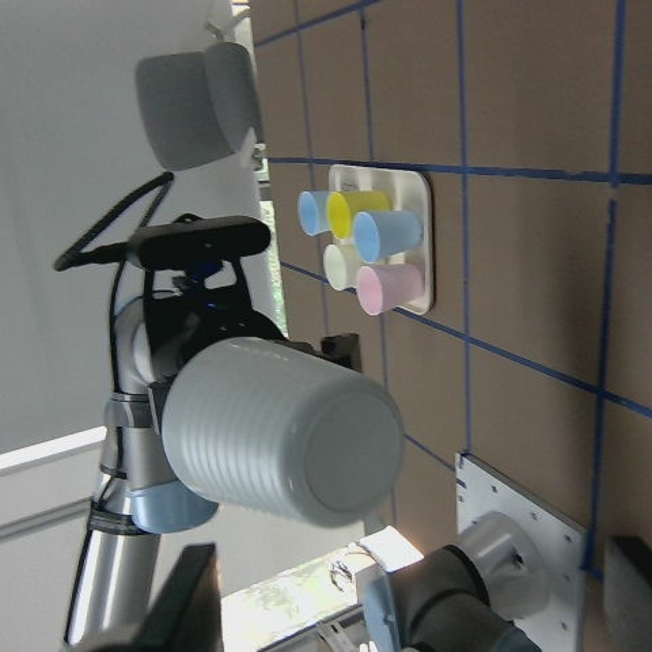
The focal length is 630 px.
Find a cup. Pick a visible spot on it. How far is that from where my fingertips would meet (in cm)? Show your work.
Where the fingertips would meet: at (407, 553), depth ≈ 16.0 cm
Cup: at (383, 285), depth ≈ 93.7 cm
Forward = object depth - fingertip depth = 93.7 - 16.0 = 77.7 cm
Right of the fingertips ≈ 2.1 cm
Down from the fingertips ≈ -11.7 cm
Distance = √(forward² + right² + down²) = √(77.7² + 2.1² + (-11.7)²) = 78.6 cm
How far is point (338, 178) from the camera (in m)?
1.136
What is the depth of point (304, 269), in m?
1.375
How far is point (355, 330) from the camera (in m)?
1.223
